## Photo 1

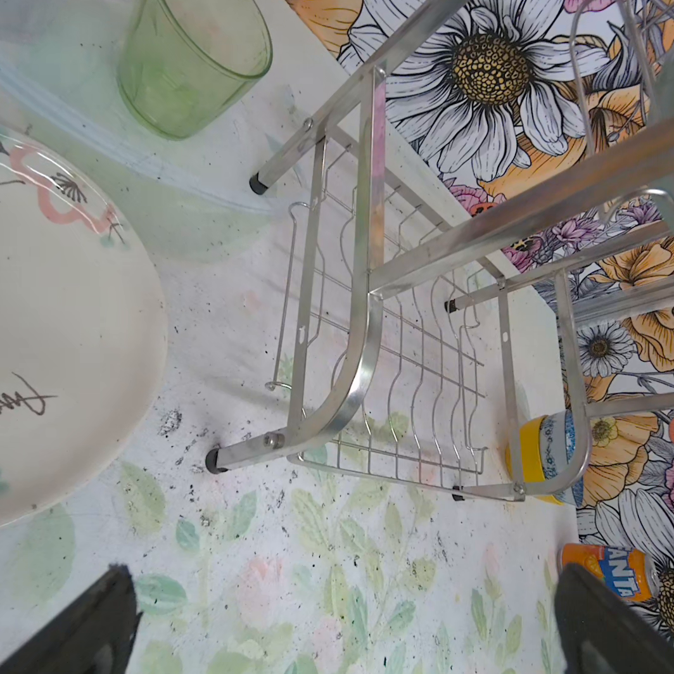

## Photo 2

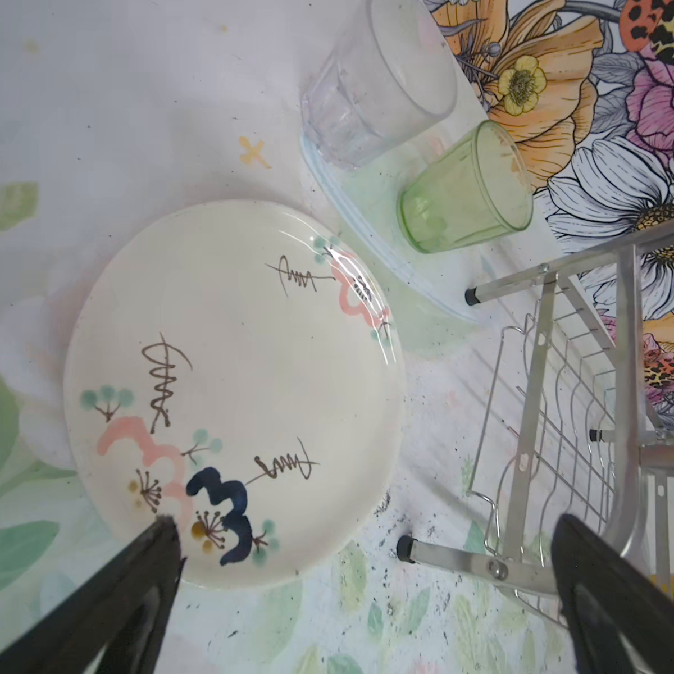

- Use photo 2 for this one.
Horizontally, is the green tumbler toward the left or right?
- right
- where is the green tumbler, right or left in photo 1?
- left
